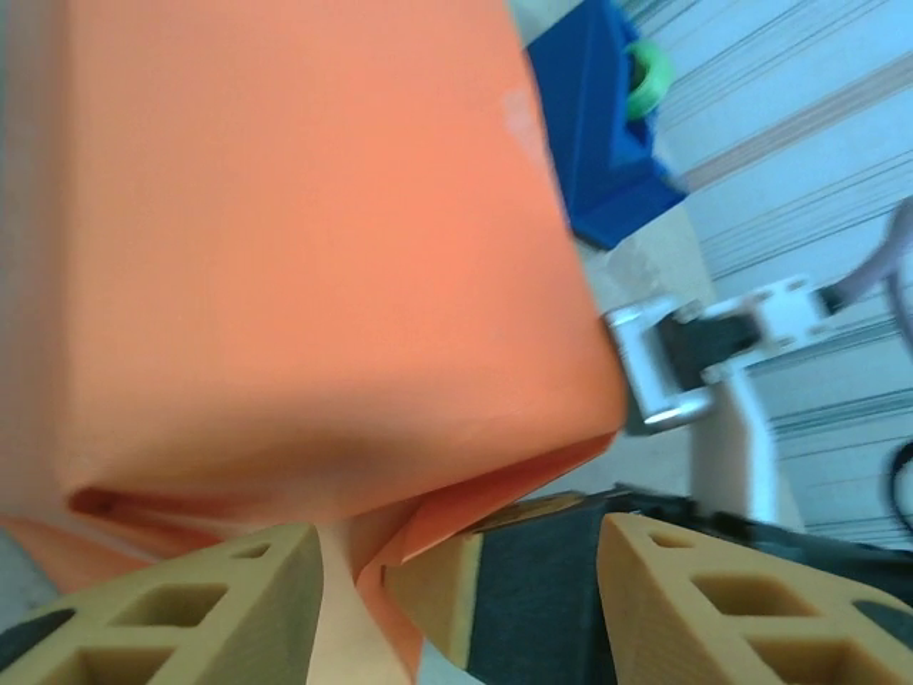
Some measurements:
Prompt: is the paper @ x=286, y=257 left of the jaws
Answer yes or no.
Response: yes

Prompt: How far is the paper @ x=286, y=257 beyond where the jaws currently end, along the gripper axis?
Response: 27 mm

Prompt: How much up or down, in end-effector terms, separates the jaws' aim from the paper @ x=286, y=257?
Response: 41 mm up

